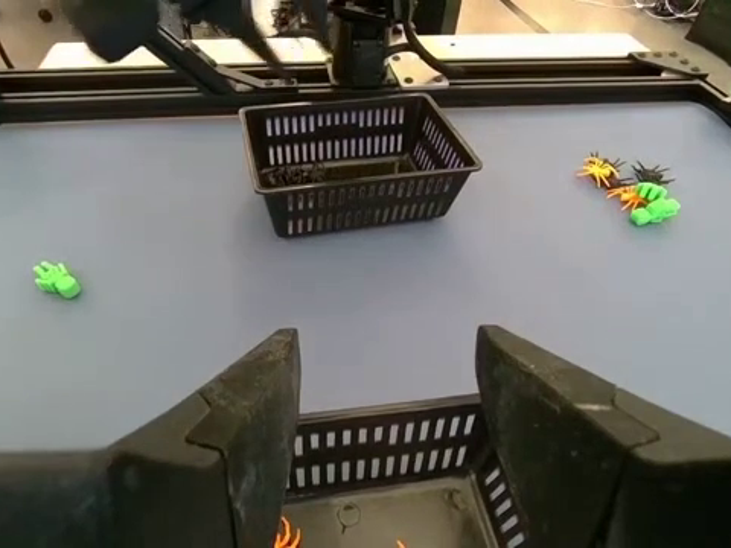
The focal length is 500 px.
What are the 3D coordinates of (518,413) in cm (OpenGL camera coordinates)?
(2.6, -2.4, -8.8)

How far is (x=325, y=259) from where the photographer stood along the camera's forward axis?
0.34m

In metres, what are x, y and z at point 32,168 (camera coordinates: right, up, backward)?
(-0.274, 0.087, -0.392)

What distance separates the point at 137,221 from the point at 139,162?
79mm

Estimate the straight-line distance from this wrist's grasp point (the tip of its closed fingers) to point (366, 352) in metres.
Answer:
0.18

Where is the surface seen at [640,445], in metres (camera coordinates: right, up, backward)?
(0.033, -0.021, -0.062)

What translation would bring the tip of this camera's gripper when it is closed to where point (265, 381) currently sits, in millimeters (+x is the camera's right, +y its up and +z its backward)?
(-20, 2, 32)

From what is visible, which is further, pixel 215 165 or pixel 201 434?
pixel 215 165

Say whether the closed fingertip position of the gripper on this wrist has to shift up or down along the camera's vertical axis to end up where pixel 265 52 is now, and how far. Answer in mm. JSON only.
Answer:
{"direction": "up", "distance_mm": 148}

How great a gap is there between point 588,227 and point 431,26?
7.436ft

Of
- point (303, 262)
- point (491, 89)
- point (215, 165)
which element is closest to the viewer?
point (303, 262)

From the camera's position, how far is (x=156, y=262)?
0.33m

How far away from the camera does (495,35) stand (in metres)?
0.64

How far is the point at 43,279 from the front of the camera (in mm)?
301

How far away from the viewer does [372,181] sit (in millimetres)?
324

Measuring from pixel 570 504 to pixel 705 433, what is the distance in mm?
21

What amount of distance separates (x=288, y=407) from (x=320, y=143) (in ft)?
1.12

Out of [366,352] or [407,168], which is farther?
[407,168]

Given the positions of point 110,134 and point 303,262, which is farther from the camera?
point 110,134

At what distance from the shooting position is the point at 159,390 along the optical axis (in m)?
0.27

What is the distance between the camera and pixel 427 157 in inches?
15.92

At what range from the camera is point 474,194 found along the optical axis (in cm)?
40.8

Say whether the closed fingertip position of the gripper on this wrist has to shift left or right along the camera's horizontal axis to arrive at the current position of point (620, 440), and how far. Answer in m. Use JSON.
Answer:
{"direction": "right", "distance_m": 0.027}

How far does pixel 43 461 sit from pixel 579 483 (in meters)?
0.07

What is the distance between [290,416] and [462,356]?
215mm

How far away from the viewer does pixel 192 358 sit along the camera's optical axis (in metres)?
0.28

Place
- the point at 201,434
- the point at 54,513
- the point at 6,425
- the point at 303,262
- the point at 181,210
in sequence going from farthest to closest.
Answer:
the point at 181,210 → the point at 303,262 → the point at 6,425 → the point at 201,434 → the point at 54,513
